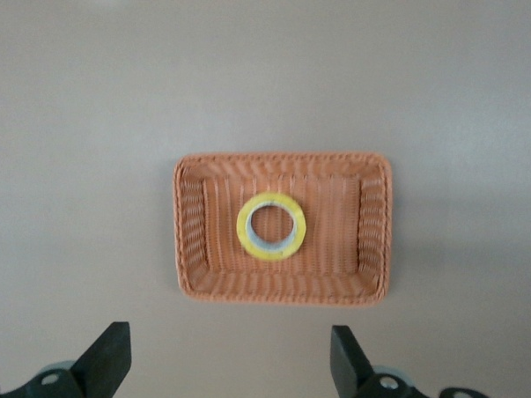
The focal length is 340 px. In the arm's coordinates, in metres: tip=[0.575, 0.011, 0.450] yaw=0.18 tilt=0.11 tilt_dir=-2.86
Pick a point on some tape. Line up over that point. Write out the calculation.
Tape: at (269, 251)
Where the gripper would land: (275, 224)
Error right in the image ~ -0.009 m
Error up in the image ~ -0.039 m
Image right, in the arm's axes = (cos(yaw), sin(yaw)) = (cos(0.18), sin(0.18)) = (0.984, 0.179)
Image up, in the arm's axes = (-sin(yaw), cos(yaw)) = (-0.179, 0.984)
Move = error right * image right + error up * image up = -0.009 * (0.984, 0.179) + (-0.039) * (-0.179, 0.984) = (-0.002, -0.040) m
Target = tip + move = (0.575, 0.011) + (-0.002, -0.040) = (0.573, -0.029) m
Length of the move = sqrt((-0.002)**2 + (-0.040)**2) = 0.040 m
Lined up already (within 0.02 m)? 0.040 >= 0.02, so no
